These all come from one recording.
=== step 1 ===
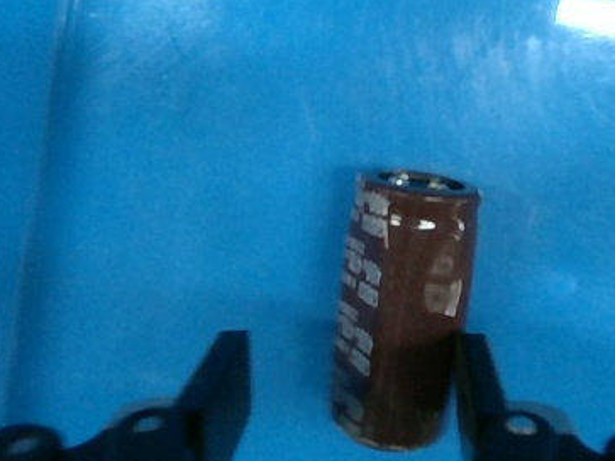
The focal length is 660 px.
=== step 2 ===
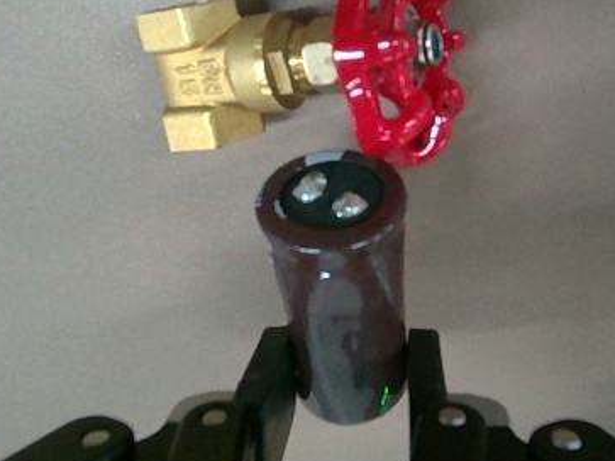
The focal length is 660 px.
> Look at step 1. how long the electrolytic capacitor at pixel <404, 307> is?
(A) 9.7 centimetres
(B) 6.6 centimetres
(B) 6.6 centimetres
